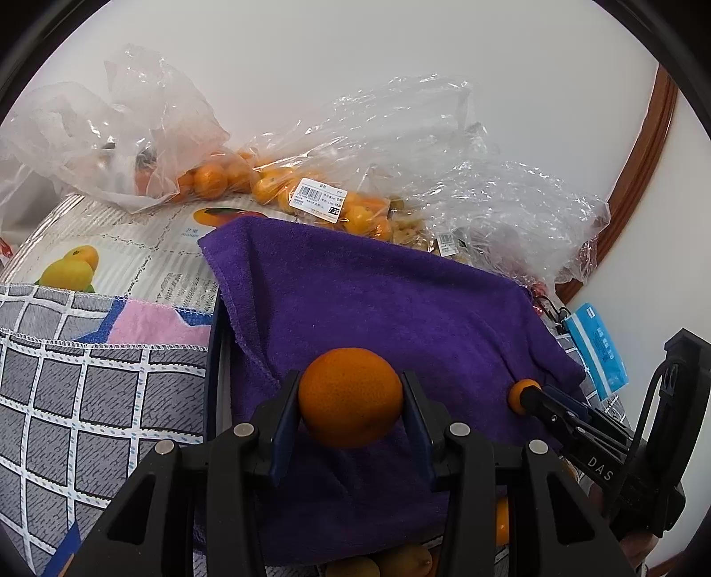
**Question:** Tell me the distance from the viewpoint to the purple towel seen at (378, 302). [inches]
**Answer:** 8.8 inches

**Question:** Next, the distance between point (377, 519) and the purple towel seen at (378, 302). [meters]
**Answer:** 0.165 meters

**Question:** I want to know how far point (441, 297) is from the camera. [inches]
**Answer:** 10.4 inches

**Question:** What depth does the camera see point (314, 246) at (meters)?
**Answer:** 0.208 meters

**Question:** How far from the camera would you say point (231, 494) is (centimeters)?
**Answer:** 4.9 centimeters

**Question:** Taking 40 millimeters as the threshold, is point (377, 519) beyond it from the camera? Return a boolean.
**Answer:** True

